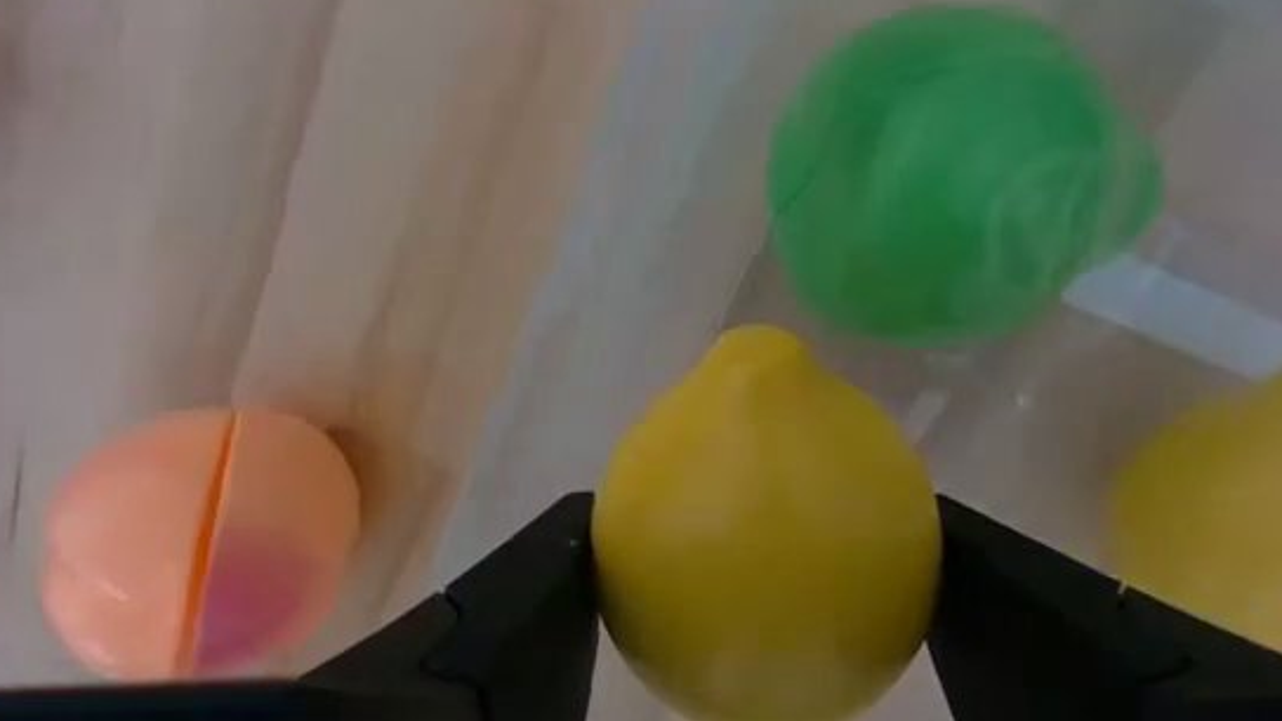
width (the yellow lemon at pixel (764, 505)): 0.04 m
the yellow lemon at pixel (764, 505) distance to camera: 0.08 m
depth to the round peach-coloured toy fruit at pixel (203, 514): 0.14 m
